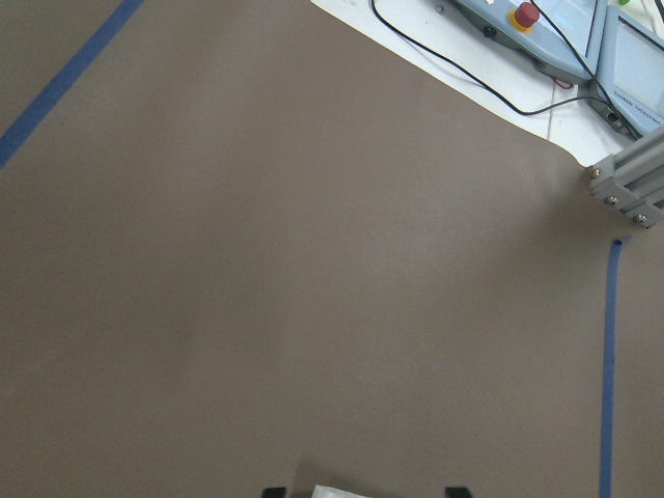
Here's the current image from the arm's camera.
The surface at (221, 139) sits 29.7 cm from the camera.
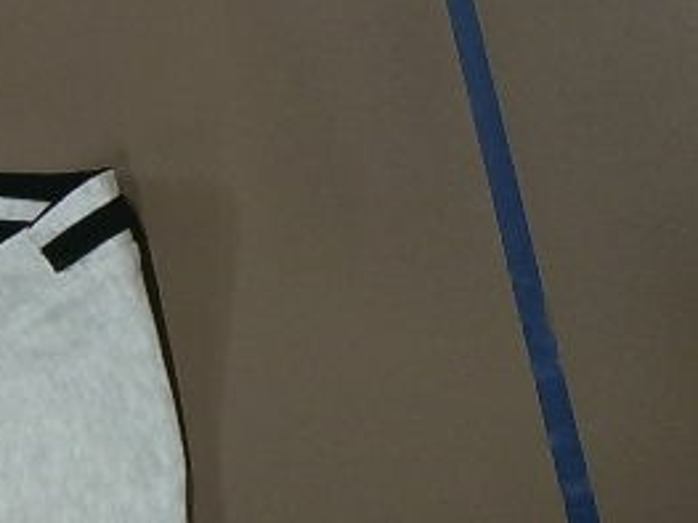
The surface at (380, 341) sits 42.2 cm from the camera.
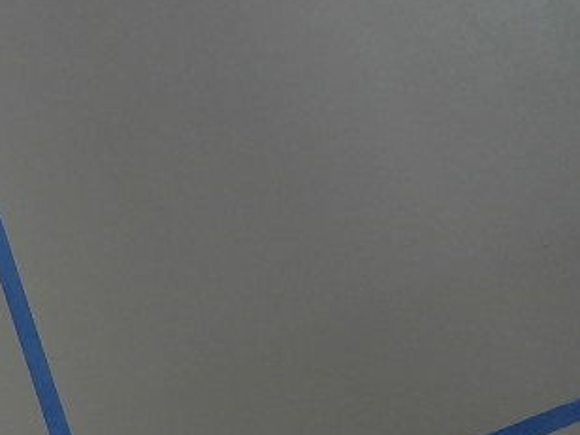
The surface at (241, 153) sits 46.7 cm from the camera.
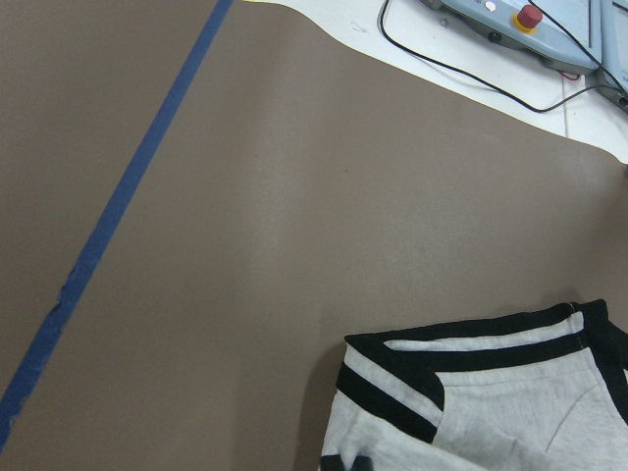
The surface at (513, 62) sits 60.3 cm from the camera.
